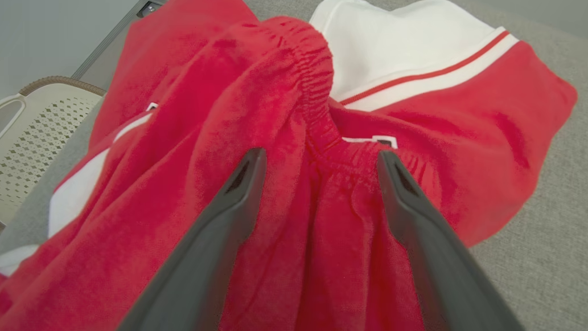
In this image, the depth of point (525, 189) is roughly 10.3 centimeters.
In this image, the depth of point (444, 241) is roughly 6.6 centimeters.
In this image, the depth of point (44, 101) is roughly 47.7 centimeters.
